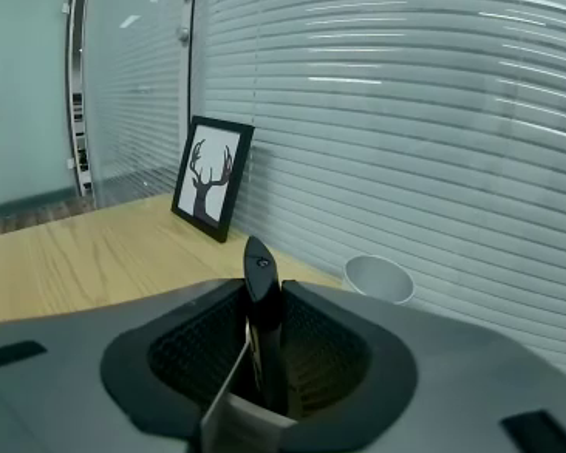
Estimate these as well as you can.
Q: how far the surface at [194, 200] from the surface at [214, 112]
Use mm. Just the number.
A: 188
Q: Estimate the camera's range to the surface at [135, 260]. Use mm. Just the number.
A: 319
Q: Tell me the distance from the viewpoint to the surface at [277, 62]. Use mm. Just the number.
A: 311
